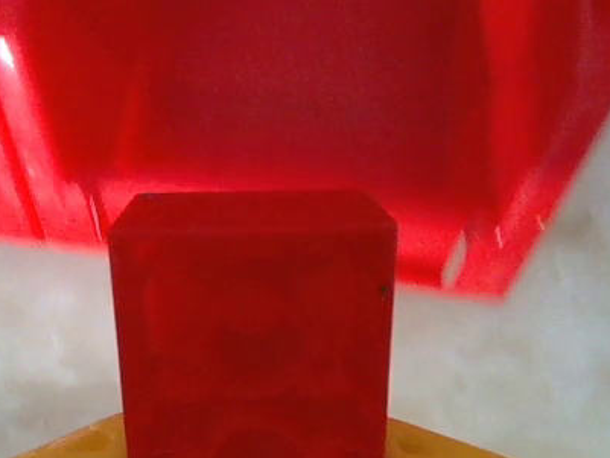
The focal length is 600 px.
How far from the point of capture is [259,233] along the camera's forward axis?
0.196 feet

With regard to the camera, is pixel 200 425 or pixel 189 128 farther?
pixel 189 128

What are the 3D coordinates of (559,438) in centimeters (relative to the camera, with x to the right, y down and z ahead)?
(7.4, 6.2, 18.6)

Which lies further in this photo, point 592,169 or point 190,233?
point 592,169

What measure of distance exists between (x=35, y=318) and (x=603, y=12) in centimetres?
17.0

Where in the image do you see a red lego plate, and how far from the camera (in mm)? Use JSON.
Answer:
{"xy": [251, 355], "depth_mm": 63}

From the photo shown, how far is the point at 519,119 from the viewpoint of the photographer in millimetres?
134

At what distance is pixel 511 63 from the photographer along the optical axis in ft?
0.465

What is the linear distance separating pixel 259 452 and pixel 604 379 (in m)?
0.154

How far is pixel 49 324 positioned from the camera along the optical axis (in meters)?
0.183

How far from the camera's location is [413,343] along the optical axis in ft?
0.611

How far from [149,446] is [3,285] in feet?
0.471

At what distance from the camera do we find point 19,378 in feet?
0.596

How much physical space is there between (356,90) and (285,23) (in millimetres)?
31

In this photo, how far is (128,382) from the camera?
0.204 feet

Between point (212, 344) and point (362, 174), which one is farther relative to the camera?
point (362, 174)

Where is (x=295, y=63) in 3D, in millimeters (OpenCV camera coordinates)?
(-3, -51, 186)

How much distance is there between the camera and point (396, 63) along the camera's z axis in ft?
0.612
